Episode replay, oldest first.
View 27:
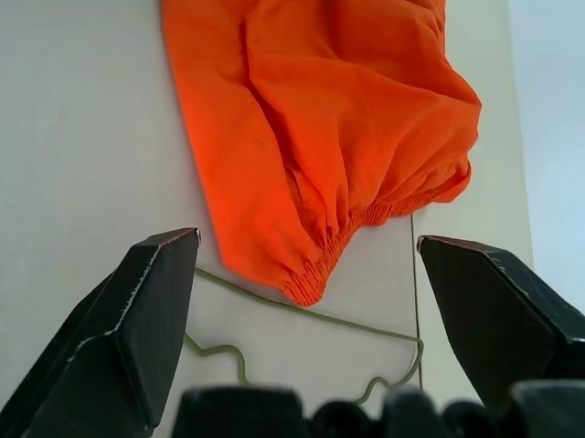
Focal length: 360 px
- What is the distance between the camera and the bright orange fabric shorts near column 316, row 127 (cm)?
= 22.7
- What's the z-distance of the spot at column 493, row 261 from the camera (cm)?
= 7.1
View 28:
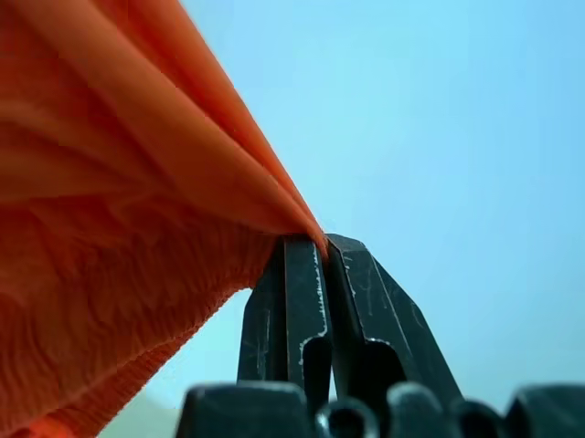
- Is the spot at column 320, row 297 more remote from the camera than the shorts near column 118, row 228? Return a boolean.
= False
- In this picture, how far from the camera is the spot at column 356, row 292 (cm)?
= 6.7
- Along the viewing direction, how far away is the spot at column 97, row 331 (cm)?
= 10.8
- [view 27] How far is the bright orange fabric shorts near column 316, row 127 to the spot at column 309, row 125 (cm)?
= 0.5
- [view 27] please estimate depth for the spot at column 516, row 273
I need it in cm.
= 6.7
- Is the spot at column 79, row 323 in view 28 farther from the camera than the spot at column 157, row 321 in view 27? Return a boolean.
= True
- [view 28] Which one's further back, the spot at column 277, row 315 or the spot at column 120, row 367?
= spot at column 120, row 367
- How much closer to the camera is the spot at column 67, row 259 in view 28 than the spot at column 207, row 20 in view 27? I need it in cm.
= 13.0
